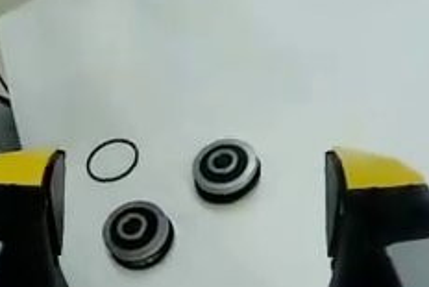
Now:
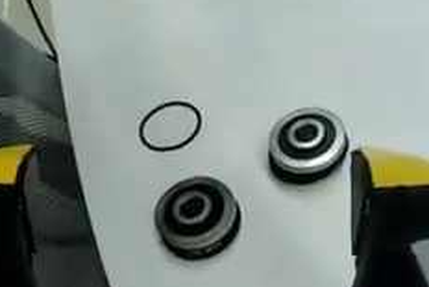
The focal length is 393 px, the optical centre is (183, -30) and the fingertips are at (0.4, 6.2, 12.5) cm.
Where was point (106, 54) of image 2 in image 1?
[55, 92]
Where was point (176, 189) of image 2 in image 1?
[118, 212]
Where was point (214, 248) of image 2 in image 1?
[153, 259]
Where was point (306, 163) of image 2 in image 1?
[224, 186]
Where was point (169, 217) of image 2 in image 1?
[114, 235]
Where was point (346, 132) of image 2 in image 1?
[258, 157]
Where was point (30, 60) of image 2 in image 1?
out of view
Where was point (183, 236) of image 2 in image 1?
[127, 249]
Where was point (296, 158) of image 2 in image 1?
[216, 181]
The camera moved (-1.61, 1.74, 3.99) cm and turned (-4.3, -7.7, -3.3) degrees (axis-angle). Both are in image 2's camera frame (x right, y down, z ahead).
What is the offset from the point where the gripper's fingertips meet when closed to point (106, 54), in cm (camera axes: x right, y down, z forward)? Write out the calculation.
In image 1: (55, 92)
Lens distortion: too large to triangulate
Estimated depth ≈ 35.2 cm
Right of the camera ≈ -7.1 cm
Down from the camera ≈ 7.7 cm
Offset = (right, down, depth) - fingertips = (-7.1, 7.7, 35.2) - (0.4, 6.2, 12.5) = (-7.5, 1.5, 22.7) cm
Would closing now pinch that exact spot? no
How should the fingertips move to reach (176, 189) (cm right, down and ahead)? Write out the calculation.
In image 1: (118, 212)
Lens distortion: too large to triangulate
Estimated depth ≈ 18.1 cm
Right of the camera ≈ -0.3 cm
Down from the camera ≈ 11.3 cm
Offset = (right, down, depth) - fingertips = (-0.3, 11.3, 18.1) - (0.4, 6.2, 12.5) = (-0.7, 5.1, 5.6) cm
Would closing now pinch that exact spot? no
